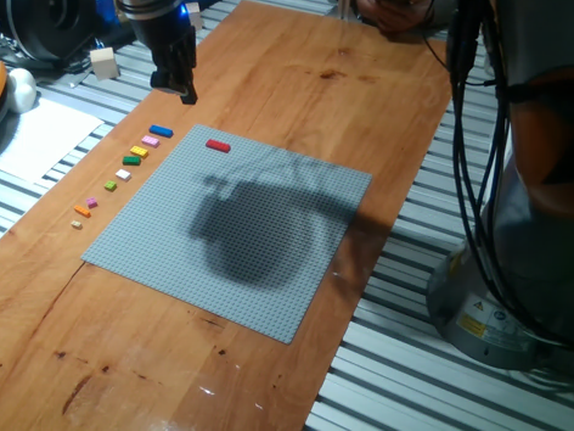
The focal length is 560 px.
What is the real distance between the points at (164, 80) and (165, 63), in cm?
2.3
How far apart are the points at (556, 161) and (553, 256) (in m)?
0.20
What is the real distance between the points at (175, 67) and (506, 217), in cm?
47.2
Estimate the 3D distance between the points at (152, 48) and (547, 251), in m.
0.55
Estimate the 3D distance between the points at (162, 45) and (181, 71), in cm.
6.0
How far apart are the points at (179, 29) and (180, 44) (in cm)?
5.5
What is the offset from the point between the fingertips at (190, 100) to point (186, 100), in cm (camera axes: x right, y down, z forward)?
-0.2, 0.5, -2.5
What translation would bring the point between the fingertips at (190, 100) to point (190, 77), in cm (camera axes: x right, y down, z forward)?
0.3, -2.9, -2.4
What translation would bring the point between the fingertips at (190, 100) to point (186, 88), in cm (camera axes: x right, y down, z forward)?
0.0, -0.9, -4.4
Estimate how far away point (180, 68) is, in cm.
77.4
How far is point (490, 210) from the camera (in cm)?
69.6
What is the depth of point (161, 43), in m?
0.72
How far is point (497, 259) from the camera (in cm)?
68.1
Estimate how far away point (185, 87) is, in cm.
80.3
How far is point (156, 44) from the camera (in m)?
0.72
